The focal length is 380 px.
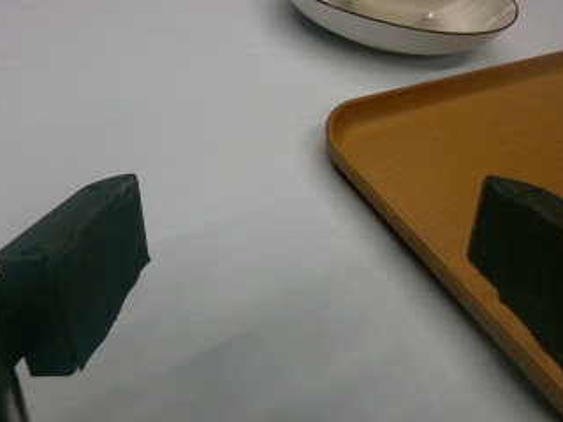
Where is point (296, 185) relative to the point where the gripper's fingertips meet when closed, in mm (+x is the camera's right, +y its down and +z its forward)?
(2, -7, 65)

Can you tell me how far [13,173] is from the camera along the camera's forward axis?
0.155 metres

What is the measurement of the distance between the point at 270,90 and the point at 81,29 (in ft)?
0.440

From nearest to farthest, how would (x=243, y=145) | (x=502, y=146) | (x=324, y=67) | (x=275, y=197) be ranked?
1. (x=275, y=197)
2. (x=243, y=145)
3. (x=502, y=146)
4. (x=324, y=67)

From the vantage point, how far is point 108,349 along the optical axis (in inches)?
4.50

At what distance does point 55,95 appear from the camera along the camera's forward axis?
195 millimetres

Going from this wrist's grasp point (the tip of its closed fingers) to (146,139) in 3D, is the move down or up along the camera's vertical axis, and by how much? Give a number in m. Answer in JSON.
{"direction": "up", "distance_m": 0.029}

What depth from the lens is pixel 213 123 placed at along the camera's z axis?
19.5cm

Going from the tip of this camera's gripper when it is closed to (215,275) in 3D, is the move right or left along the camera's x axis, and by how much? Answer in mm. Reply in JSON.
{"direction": "left", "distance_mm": 28}

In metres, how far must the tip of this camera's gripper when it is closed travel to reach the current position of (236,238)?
0.049

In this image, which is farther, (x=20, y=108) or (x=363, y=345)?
(x=20, y=108)

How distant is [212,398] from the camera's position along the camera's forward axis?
0.357 ft

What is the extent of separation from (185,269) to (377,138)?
123 millimetres

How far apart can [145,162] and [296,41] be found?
162mm

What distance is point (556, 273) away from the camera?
2.83 inches

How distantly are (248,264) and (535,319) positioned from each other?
3.55 inches

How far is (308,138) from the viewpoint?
198 millimetres

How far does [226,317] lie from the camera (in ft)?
0.412

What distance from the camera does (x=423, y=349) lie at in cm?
12.8

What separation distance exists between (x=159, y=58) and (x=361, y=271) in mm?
180

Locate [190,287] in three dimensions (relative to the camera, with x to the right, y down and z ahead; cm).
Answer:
(-3.1, 2.6, 13.2)

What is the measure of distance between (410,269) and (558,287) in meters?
0.078

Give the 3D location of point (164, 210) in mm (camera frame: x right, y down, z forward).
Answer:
(-47, 0, 153)

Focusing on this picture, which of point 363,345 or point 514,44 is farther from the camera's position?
point 514,44

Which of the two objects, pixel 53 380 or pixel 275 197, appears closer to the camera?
pixel 53 380

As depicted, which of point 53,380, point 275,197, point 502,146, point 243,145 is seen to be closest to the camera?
point 53,380

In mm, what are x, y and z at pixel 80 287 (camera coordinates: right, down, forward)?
(-36, 14, 67)
